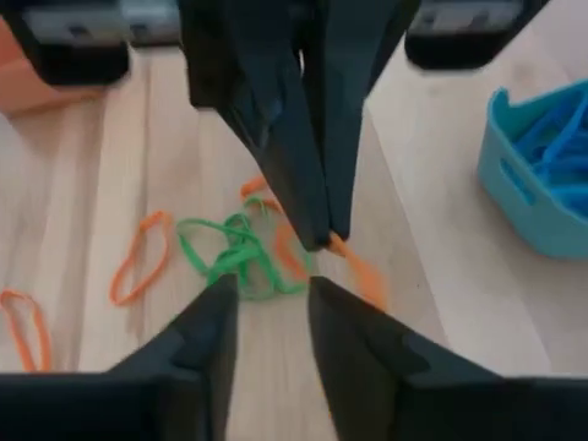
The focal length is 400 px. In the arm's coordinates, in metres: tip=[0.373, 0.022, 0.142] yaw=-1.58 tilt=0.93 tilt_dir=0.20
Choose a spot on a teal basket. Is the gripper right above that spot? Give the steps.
Teal basket: at (565, 237)
Where the gripper would land: (323, 378)
Error right in the picture ≈ 0.132 m
Error up in the picture ≈ 0.058 m
Picture right, in the arm's axes = (cos(yaw), sin(yaw)) = (cos(-1.58), sin(-1.58)) = (-0.009, -1.000)
Picture up, in the arm's axes = (-sin(yaw), cos(yaw)) = (1.000, -0.009)
Move = error right × picture right + error up × picture up = 0.132 × (-0.009, -1.000) + 0.058 × (1.000, -0.009) = (0.057, -0.133) m
New position = tip + move = (0.373, 0.022) + (0.057, -0.133) = (0.430, -0.111) m
Length of the move = √(0.057² + (-0.133)²) = 0.145 m
Lined up (within 0.02 m)? 0.145 ≥ 0.02, so no
